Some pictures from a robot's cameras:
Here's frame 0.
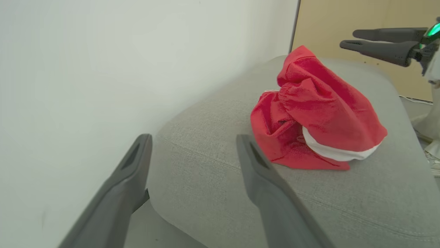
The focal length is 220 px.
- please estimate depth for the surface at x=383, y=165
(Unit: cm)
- about 35.5 centimetres
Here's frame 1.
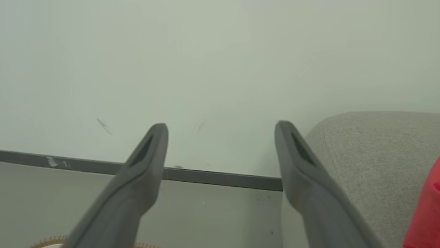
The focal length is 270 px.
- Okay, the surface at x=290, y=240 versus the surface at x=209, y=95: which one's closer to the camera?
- the surface at x=290, y=240
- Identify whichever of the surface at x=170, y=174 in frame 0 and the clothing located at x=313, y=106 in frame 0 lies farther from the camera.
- the surface at x=170, y=174 in frame 0
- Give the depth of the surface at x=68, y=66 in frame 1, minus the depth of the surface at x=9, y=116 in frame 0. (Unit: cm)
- 29.4 centimetres
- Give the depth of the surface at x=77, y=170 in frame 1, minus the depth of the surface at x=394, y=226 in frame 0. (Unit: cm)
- 48.6 centimetres
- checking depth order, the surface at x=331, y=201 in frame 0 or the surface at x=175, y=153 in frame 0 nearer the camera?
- the surface at x=331, y=201 in frame 0
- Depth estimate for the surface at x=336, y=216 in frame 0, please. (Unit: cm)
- about 31.2 centimetres
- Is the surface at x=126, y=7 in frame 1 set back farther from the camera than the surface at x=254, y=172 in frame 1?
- no
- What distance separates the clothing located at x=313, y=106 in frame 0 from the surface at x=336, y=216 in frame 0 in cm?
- about 15.6 centimetres
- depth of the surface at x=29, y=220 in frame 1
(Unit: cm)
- about 63.8 centimetres
